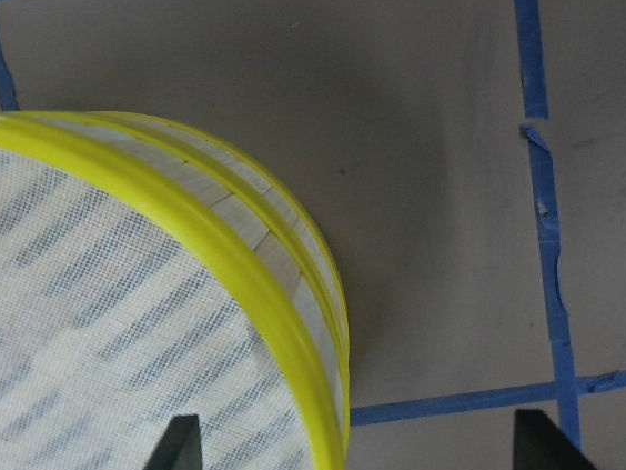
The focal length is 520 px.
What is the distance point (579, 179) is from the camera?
235 millimetres

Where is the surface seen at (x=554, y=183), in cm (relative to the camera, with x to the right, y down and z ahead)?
(11.1, -2.3, 23.6)

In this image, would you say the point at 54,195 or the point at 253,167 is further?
the point at 253,167

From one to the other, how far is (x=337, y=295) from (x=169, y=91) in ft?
0.400

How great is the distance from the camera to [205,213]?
0.425ft

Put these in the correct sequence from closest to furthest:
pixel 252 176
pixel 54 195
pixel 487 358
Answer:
pixel 54 195 < pixel 252 176 < pixel 487 358

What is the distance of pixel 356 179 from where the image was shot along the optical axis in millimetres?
242

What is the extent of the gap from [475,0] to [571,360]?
0.175 m

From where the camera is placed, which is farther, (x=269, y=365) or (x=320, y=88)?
(x=320, y=88)

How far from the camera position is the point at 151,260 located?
0.166m

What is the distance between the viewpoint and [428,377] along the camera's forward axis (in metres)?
0.260

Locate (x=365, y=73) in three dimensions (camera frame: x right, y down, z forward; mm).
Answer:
(24, -72, 233)

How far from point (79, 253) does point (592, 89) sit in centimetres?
21.9

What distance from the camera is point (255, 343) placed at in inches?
6.63

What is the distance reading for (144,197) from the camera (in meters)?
0.123

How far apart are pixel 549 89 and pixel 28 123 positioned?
0.205 m

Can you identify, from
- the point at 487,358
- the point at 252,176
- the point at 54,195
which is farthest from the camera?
the point at 487,358

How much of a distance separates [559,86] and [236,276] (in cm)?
18.0

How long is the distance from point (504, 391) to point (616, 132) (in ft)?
0.438

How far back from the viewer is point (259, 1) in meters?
0.230

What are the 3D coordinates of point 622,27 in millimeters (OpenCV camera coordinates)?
(133, -89, 221)

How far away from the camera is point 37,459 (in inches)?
7.24
